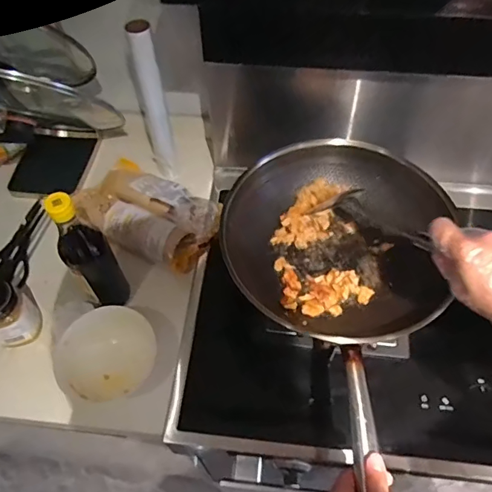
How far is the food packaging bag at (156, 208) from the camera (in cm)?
79.7
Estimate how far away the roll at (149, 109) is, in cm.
77.6
